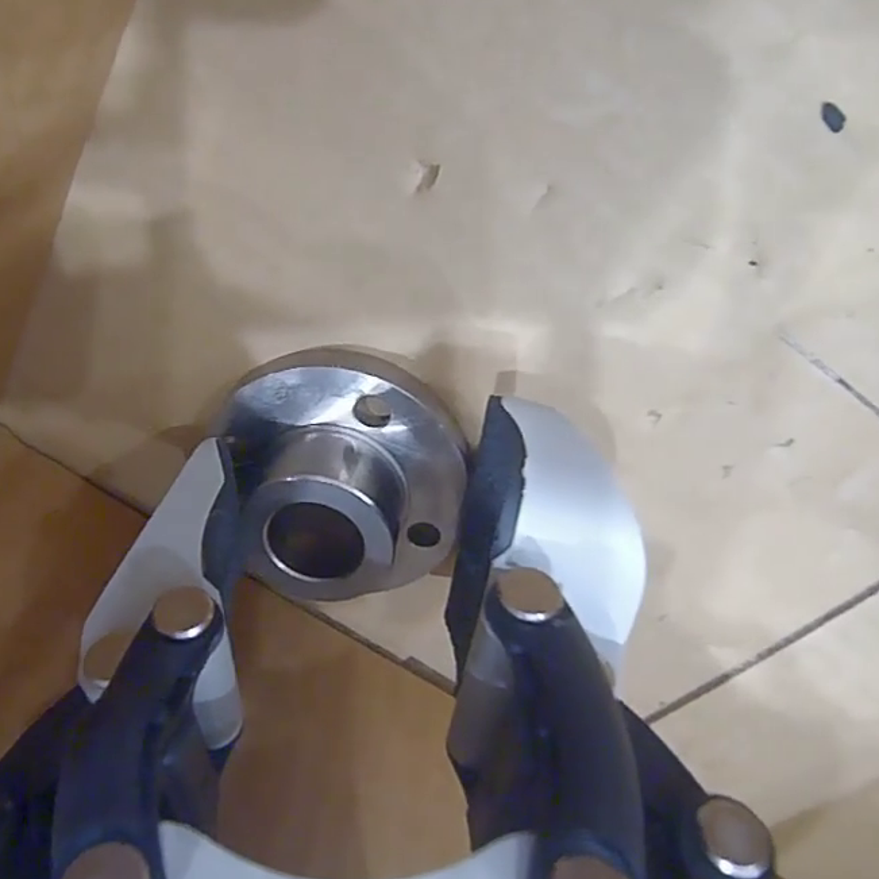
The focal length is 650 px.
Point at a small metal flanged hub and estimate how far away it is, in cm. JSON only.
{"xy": [353, 467], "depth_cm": 11.5}
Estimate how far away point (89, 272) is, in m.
0.120
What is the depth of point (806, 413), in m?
0.113
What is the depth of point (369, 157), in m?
0.102
